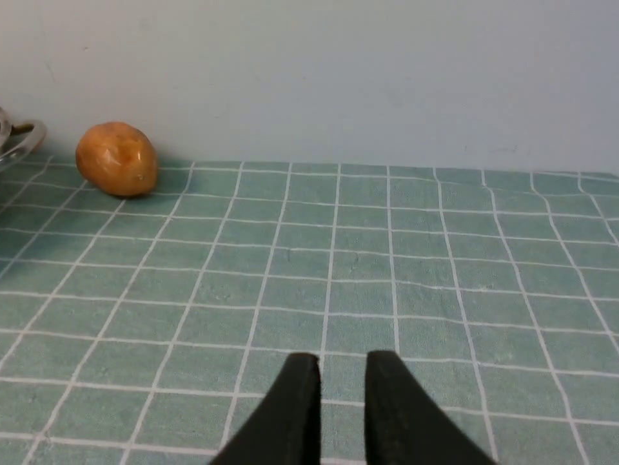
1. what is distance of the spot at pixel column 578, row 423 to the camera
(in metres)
0.296 metres
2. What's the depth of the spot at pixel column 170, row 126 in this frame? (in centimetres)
55.9 centimetres
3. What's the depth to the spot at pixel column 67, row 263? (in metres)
0.431 metres
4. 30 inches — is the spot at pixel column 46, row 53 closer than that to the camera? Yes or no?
Yes
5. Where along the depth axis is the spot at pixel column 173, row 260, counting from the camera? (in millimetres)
433 millimetres
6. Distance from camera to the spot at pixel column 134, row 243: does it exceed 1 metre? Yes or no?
No
